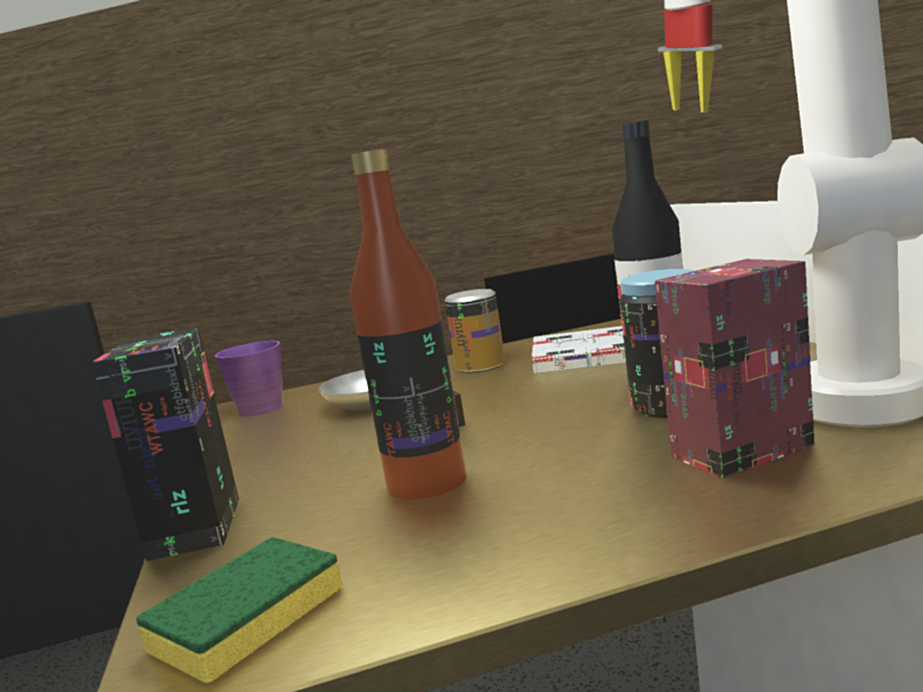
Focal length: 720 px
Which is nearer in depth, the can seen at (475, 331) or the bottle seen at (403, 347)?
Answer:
The bottle is closer to the camera.
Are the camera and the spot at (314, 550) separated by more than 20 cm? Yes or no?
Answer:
yes
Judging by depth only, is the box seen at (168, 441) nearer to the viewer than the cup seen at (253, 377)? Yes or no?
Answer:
yes
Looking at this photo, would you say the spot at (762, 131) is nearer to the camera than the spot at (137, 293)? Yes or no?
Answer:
yes
